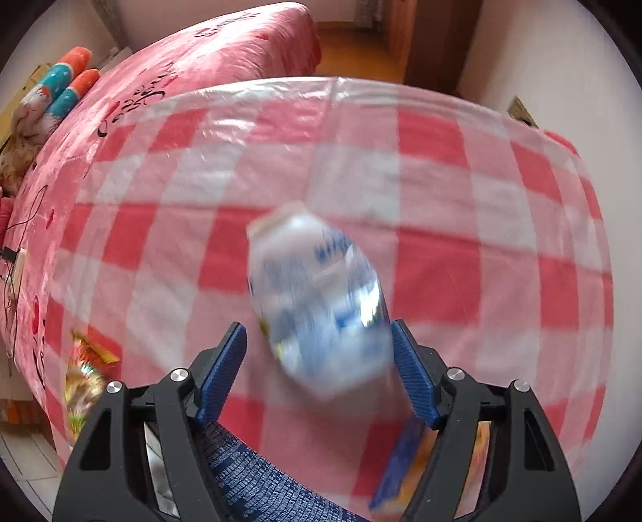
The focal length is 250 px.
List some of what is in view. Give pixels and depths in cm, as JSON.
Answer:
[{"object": "blurred white-and-blue carton", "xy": [317, 297], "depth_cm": 10.6}, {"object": "checked bench", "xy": [461, 180], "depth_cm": 14.5}]

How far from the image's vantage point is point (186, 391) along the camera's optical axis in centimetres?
6.6

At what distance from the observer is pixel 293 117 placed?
0.559ft

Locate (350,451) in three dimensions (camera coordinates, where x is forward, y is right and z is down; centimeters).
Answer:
(10.4, 1.8, 10.3)

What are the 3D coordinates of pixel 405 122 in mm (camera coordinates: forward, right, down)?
(162, 69, -109)

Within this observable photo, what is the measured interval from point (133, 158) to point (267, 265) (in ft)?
0.670

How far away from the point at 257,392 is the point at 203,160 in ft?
0.547

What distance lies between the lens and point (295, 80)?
18.7 centimetres

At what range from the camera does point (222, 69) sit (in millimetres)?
390

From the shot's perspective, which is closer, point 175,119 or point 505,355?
point 505,355

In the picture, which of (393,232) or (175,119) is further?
(175,119)

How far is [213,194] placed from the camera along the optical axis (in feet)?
0.508

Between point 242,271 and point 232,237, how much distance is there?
2.3cm

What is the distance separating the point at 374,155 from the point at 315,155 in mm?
41

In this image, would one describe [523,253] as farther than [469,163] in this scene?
No

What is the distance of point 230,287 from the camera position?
5.33 inches

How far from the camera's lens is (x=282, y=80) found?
188 mm

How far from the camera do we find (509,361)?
0.355 ft
